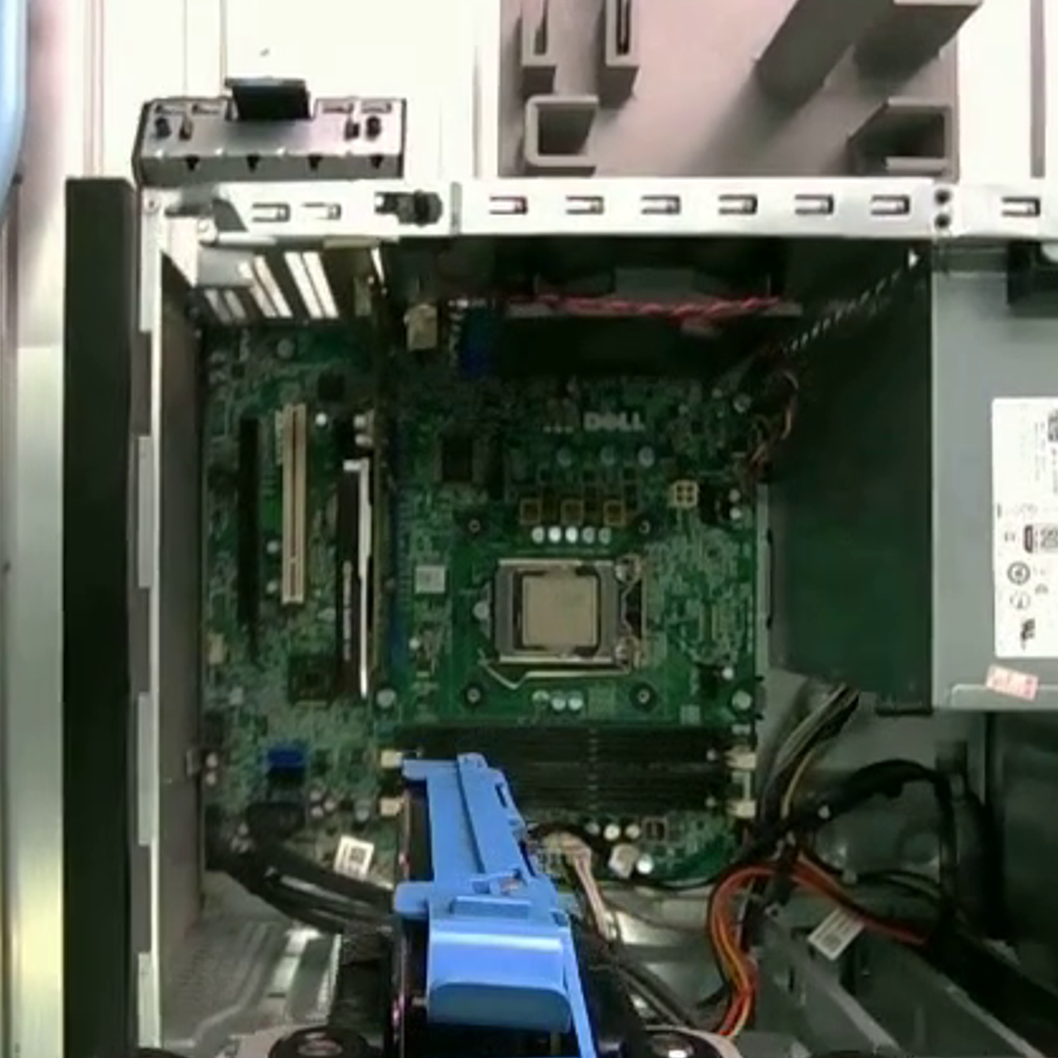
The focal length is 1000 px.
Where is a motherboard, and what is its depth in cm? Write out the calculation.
Pixel: (470, 556)
Endpoints: (205, 598), (758, 598)
Size in the image = 758 - 205 = 553 px
Real size ≈ 24.4 cm
Depth = focal length * real size / size in the image = 1000 * 24.4 / 553 = 44.1 cm
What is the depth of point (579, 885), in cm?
40.3
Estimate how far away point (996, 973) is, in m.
0.379
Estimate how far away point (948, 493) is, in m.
0.298
